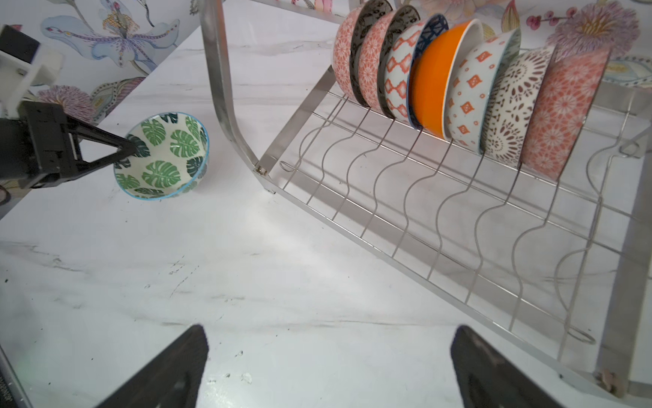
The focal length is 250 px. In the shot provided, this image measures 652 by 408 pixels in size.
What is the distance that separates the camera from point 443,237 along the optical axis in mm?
304

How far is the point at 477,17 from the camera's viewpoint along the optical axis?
0.396 m

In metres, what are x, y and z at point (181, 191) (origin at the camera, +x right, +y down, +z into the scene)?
(-0.184, -0.015, 0.321)

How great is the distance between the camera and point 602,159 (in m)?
0.304

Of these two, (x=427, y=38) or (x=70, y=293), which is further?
(x=70, y=293)

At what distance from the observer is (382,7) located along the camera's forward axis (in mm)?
291

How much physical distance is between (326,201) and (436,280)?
163mm

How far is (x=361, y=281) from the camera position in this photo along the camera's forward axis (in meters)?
0.302

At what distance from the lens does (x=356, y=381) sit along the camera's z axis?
266mm

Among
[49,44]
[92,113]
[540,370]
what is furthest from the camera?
[92,113]

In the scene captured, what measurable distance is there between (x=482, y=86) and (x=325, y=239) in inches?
8.99

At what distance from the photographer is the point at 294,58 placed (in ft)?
1.553

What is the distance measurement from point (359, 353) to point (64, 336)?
0.388 m

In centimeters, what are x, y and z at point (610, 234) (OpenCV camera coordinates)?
(31.1, 3.1, 27.4)

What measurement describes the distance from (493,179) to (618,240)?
13.1 centimetres

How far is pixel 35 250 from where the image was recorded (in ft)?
1.315

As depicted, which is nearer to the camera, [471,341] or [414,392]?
[471,341]

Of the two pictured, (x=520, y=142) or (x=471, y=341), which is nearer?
(x=471, y=341)

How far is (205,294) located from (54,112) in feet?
0.774

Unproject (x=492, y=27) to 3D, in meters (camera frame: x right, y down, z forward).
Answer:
(0.267, -0.263, 0.396)

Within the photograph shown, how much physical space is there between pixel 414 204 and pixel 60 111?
39.5 cm

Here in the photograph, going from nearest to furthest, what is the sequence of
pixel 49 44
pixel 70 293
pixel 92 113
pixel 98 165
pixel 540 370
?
pixel 540 370 < pixel 98 165 < pixel 70 293 < pixel 49 44 < pixel 92 113

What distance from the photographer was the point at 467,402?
87mm
